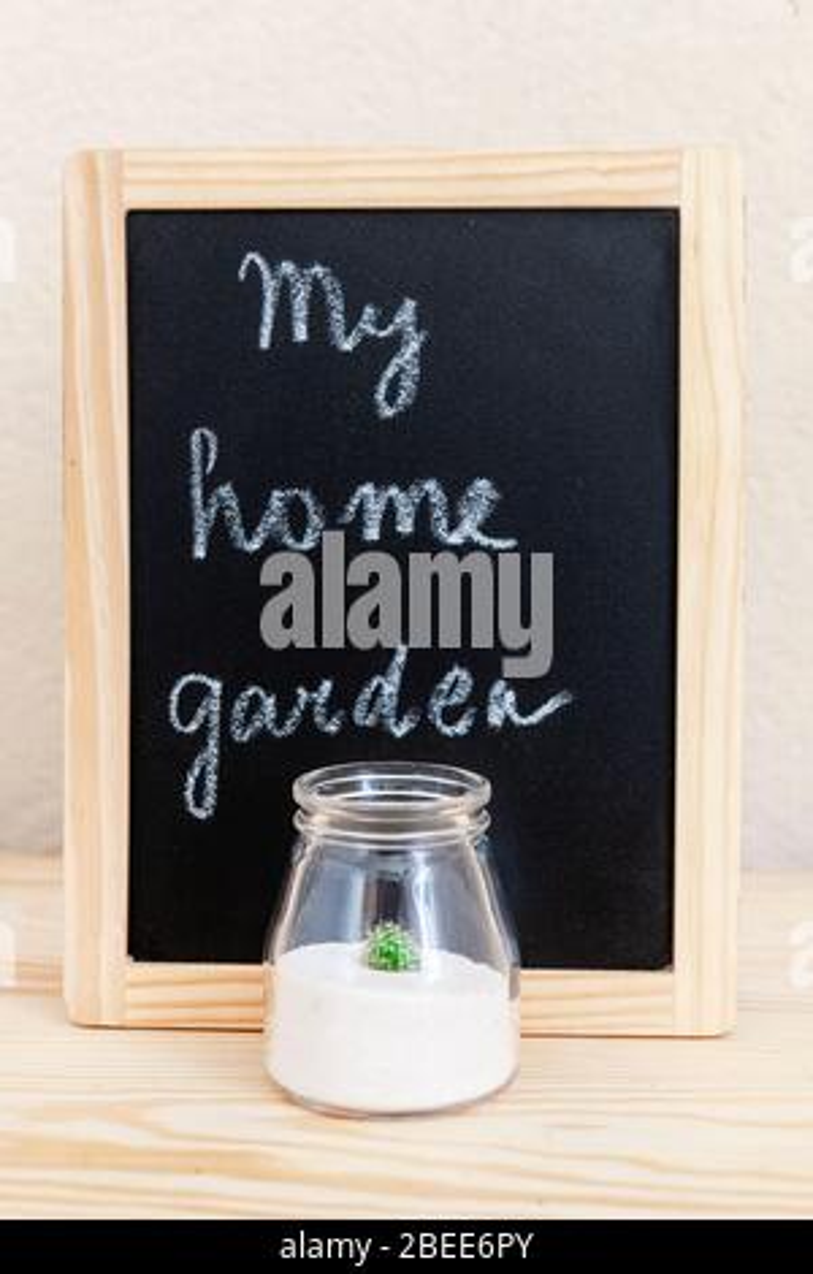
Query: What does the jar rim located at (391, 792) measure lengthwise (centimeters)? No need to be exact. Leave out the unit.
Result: 5
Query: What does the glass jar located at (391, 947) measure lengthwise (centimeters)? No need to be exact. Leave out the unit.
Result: 9
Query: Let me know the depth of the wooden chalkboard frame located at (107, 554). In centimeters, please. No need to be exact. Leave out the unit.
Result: 67
